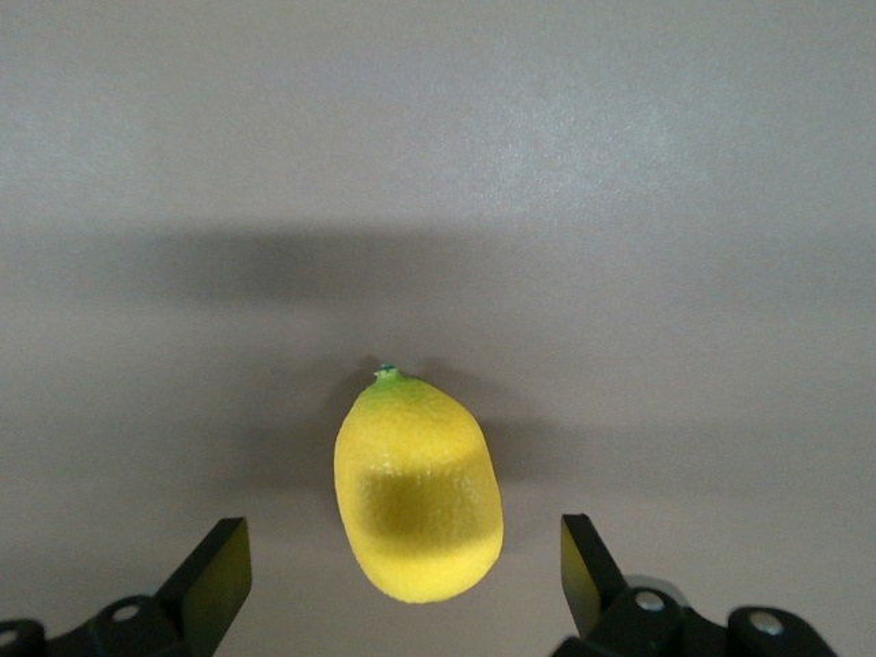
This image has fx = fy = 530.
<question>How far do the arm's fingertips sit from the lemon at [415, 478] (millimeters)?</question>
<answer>15 mm</answer>
